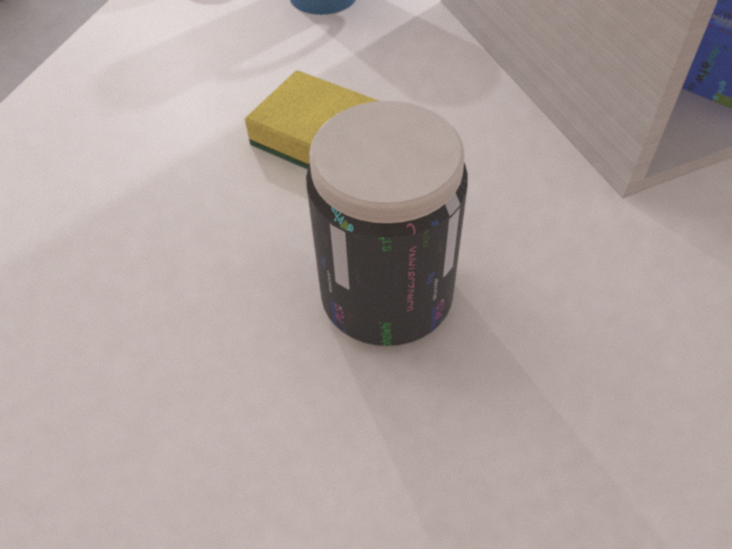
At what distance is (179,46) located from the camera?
0.650 metres

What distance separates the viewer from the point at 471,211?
51.4 cm

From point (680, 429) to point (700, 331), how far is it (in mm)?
75

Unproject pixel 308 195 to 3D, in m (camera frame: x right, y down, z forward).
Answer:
(-0.031, -0.043, 0.377)

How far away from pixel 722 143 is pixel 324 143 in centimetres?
33.9

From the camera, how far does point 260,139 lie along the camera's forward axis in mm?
549

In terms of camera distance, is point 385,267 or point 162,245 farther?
point 162,245

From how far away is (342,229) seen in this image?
0.360 meters

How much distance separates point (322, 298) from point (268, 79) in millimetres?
256

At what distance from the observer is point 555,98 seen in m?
0.556

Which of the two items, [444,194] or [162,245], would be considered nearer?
[444,194]

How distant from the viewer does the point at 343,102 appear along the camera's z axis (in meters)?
0.550

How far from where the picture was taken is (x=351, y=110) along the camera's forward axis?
1.262ft

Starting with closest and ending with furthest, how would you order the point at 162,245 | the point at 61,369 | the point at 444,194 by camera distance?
the point at 444,194
the point at 61,369
the point at 162,245

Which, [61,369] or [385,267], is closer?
[385,267]

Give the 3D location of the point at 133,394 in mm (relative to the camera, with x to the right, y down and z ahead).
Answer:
(-144, 74, 429)

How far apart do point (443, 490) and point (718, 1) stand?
45.6 cm

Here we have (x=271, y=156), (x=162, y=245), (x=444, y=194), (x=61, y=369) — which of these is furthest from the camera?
(x=271, y=156)

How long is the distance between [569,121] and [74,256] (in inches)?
15.31

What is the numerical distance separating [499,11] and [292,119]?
20.6 centimetres

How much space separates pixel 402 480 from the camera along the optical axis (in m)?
0.392

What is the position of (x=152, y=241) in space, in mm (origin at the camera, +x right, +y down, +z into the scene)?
(-155, -24, 505)

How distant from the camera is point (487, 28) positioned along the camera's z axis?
618mm
